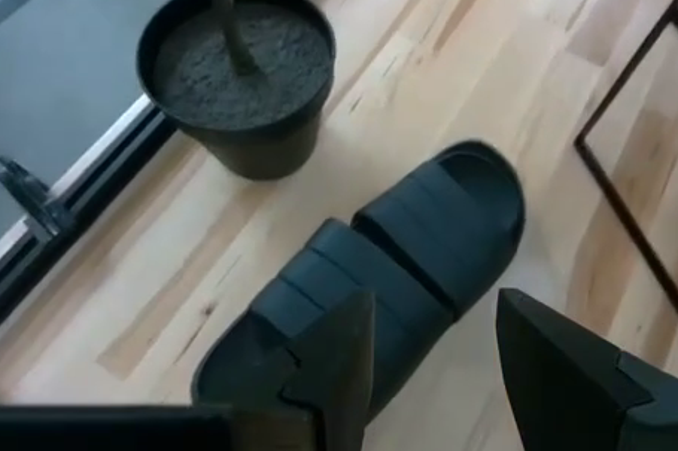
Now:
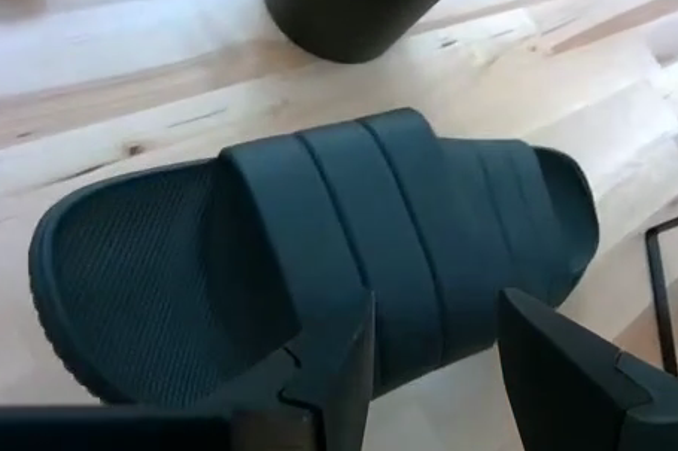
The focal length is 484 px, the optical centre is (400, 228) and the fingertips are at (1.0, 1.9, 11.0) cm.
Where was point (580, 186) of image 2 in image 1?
[489, 163]
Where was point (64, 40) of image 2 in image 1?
[138, 272]
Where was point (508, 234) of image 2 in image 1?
[442, 242]
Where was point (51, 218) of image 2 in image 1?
[194, 385]
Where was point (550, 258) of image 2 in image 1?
[483, 234]
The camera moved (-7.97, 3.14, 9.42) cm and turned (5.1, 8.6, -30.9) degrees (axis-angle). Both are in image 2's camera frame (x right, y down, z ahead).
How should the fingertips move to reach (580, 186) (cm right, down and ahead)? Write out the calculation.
Match in image 1: (489, 163)
Lens distortion: small
Without the rotation = (489, 163) rotated by (-5.1, -8.6, 30.9) degrees = (427, 240)
Parallax in x = 427 − 580 = -153 px
Pixels from centre = 427 − 400 = 27 px
Depth = (focal length × move right − pixels from centre × move ahead) ÷ parallax = (484 × (-7.97) − 27 × 9.42) ÷ (-153) = (-3857.48 − 254.34) ÷ (-153) = -4111.82 ÷ (-153) = 26.9 cm
Right of the camera = (x − centre x) × depth ÷ focal length = (580 − 400) × 26.9 ÷ 484 = 10.0 cm
Down from the camera = (y − centre y) × depth ÷ focal length = (186 − 228) × 26.9 ÷ 484 = -2.3 cm
Offset = (right, down, depth) − fingertips = (10.0, -2.3, 26.9) − (1.0, 1.9, 11.0) = (9.0, -4.2, 15.9) cm
Would closing now pinch that exact spot? no
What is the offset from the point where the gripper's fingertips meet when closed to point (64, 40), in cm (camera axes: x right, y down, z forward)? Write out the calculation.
Match in image 1: (138, 272)
Lens distortion: small
Without the rotation = (138, 272) rotated by (-5.1, -8.6, 30.9) degrees = (43, 144)
Parallax in y = 144 − 40 = 104 px
Pixels from centre = 144 − 228 = -84 px
Depth = (focal length × move down − pixels from centre × move ahead) ÷ parallax = (484 × 3.14 − (-84) × 9.42) ÷ 104 = (1519.76 − (-791.28)) ÷ 104 = 2311.04 ÷ 104 = 22.2 cm
Right of the camera ≈ -15.7 cm
Down from the camera ≈ -8.7 cm
Offset = (right, down, depth) − fingertips = (-15.7, -8.7, 22.2) − (1.0, 1.9, 11.0) = (-16.7, -10.6, 11.2) cm
Would closing now pinch that exact spot? no
